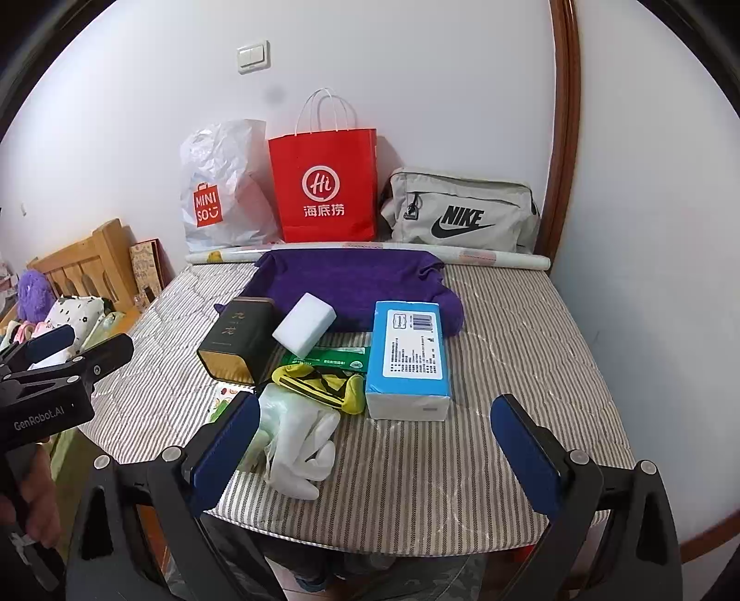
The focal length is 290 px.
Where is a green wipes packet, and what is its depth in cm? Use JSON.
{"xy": [331, 358], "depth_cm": 38.7}
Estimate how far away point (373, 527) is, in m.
0.221
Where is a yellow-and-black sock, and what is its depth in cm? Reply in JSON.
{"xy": [319, 383], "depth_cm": 31.5}
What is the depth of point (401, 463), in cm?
27.8
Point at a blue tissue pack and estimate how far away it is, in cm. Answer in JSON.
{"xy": [410, 356], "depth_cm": 31.8}
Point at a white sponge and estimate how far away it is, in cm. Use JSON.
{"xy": [305, 331], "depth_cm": 36.9}
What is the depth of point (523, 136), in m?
0.565
